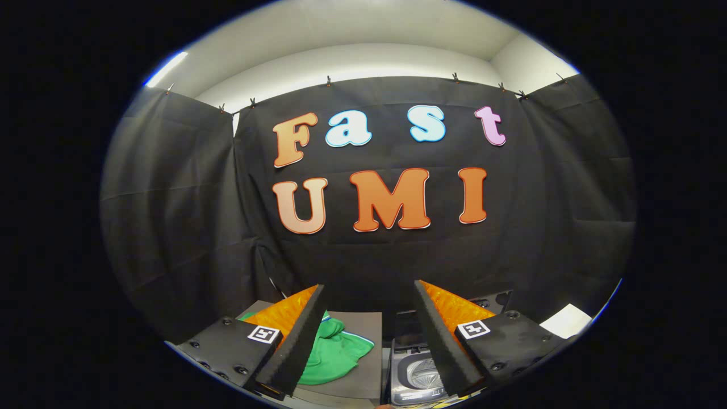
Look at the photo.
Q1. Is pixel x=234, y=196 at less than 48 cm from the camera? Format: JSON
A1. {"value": false}

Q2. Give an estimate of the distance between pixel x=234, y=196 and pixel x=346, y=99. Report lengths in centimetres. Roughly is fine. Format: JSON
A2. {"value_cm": 90}

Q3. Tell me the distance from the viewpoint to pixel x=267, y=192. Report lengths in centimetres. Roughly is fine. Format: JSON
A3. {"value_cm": 95}

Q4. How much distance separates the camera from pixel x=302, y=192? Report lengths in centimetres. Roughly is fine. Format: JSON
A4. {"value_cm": 92}

